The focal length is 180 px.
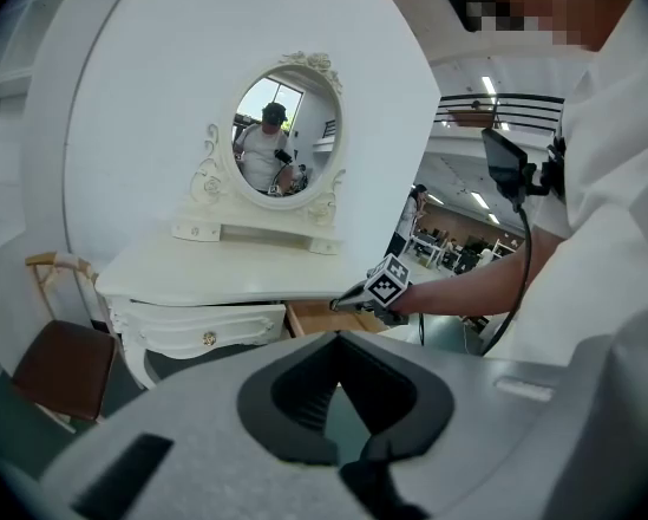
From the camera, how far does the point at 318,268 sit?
0.695m

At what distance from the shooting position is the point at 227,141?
0.538 meters

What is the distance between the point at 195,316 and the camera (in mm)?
352

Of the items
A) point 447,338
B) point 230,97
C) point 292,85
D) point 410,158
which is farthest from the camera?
point 447,338

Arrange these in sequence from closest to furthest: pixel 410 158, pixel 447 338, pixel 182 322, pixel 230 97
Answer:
pixel 182 322, pixel 230 97, pixel 410 158, pixel 447 338

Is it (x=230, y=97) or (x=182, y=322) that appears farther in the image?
(x=230, y=97)

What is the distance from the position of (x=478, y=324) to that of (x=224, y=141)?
11.896 feet

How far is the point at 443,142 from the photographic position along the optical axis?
228.6 cm

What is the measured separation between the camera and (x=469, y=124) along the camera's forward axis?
194.7 centimetres

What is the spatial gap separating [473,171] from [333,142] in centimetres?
359.0

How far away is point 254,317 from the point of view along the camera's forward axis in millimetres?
446

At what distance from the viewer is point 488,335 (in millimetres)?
1694

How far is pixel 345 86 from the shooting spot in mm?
596

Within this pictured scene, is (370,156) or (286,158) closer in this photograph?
(286,158)

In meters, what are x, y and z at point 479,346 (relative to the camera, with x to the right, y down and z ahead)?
(2.030, 1.188, 1.765)

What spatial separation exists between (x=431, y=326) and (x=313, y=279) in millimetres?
2193

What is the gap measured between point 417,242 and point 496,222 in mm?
2523

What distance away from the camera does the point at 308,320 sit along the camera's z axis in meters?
0.618

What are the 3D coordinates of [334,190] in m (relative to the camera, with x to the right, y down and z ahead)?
(0.052, -0.343, 0.841)

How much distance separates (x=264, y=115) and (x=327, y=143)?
0.314m

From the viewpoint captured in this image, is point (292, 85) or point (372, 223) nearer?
point (292, 85)

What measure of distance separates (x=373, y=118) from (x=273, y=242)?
2.650 ft

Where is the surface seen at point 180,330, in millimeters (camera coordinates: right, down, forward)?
(-325, 163, 331)
